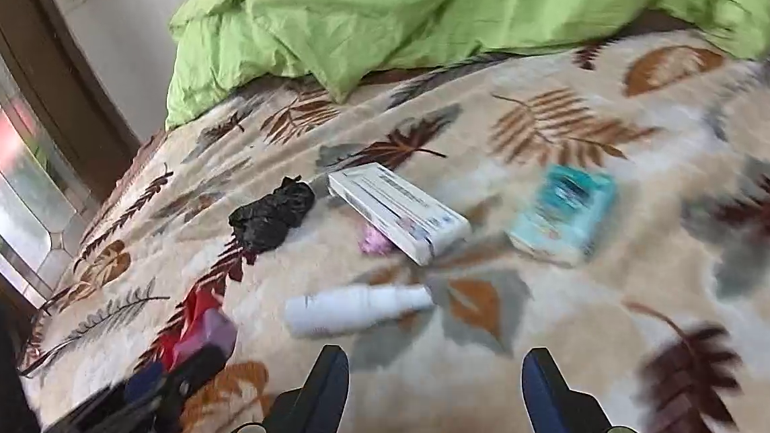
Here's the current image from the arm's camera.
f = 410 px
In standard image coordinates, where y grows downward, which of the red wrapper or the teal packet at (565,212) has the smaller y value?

the teal packet

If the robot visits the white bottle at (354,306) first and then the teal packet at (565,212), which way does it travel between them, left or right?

right

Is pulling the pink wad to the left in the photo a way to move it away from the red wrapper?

no

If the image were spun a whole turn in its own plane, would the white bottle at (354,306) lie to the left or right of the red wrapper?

right

